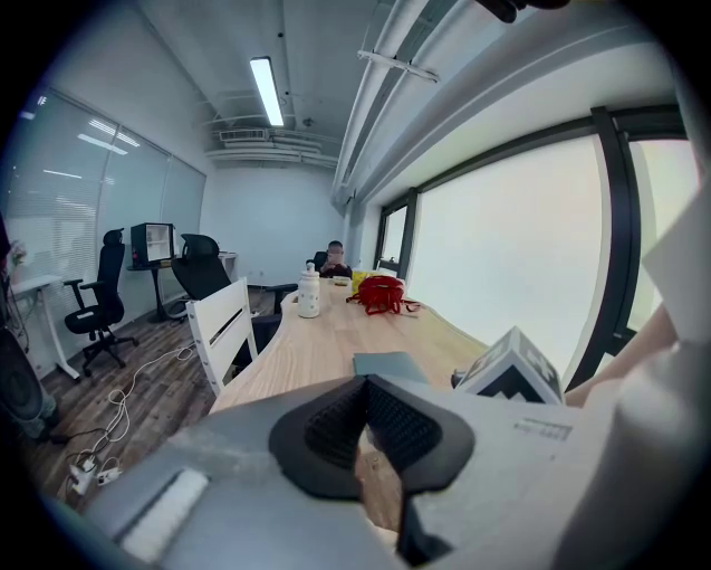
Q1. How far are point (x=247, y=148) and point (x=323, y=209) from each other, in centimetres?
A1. Roughly 192.2 centimetres in a straight line.

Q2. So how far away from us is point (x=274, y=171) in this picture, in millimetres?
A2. Depth: 2903 millimetres.

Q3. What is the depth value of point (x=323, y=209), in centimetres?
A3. It's about 325.0 centimetres away.

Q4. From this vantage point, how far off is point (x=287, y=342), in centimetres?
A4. Around 41.6 centimetres.

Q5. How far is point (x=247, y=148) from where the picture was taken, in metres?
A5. 2.335 metres, roughly.

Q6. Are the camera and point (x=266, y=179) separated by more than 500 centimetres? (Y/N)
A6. N.

